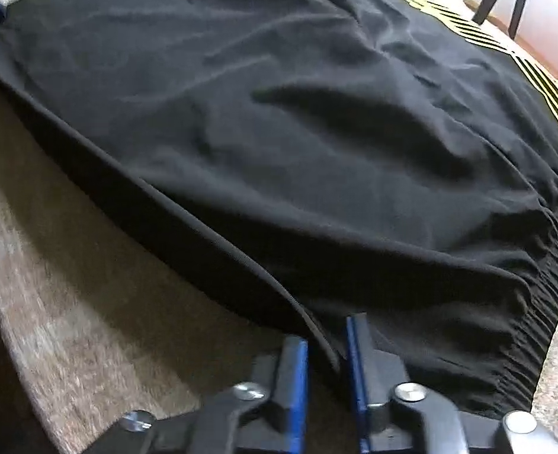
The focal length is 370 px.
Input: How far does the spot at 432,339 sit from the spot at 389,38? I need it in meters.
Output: approximately 0.217 m
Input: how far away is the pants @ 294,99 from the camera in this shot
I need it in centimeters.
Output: approximately 18.8 cm
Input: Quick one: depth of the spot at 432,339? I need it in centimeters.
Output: approximately 13.4 cm
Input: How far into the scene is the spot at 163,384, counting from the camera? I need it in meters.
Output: approximately 0.114 m
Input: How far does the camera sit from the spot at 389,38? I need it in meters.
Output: approximately 0.239 m
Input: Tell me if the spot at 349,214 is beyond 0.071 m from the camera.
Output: yes
